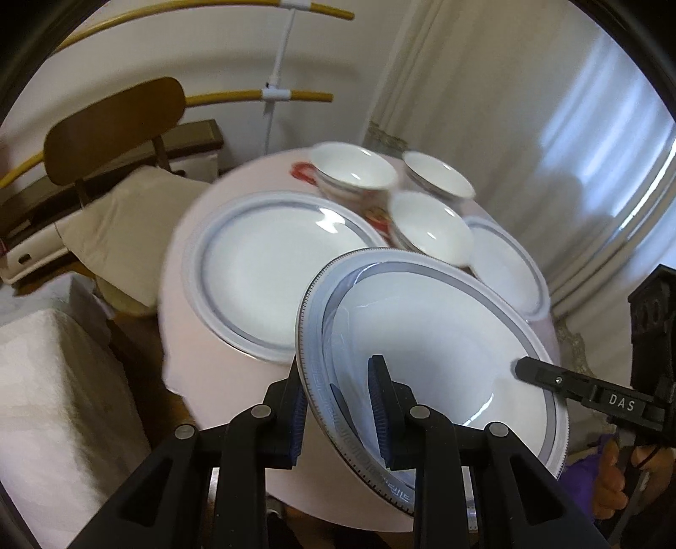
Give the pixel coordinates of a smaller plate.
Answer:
[507, 270]

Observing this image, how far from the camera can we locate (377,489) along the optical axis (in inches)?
2.80

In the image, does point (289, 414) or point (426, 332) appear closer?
point (289, 414)

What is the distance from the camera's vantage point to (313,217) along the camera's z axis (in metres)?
0.322

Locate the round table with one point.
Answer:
[185, 338]

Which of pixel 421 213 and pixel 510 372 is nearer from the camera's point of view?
pixel 510 372

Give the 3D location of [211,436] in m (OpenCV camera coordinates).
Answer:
(-0.039, 0.045, 0.066)

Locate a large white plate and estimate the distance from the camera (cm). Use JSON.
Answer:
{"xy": [422, 321], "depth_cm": 16.5}

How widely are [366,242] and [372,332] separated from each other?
188mm

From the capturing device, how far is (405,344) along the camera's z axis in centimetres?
15.9

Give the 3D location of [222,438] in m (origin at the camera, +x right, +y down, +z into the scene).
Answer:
(-0.035, 0.045, 0.066)

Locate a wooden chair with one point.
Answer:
(114, 127)

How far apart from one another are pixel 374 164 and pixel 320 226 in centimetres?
16.6

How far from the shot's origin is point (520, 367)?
0.509ft

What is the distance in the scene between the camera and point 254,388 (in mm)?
218

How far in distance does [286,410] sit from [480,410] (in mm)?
135

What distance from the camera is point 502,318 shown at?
0.173 m

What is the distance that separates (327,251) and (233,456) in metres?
0.264

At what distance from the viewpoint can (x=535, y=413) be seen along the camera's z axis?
0.140 meters

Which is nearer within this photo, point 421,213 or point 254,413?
point 254,413

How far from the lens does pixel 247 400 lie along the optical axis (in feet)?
0.693
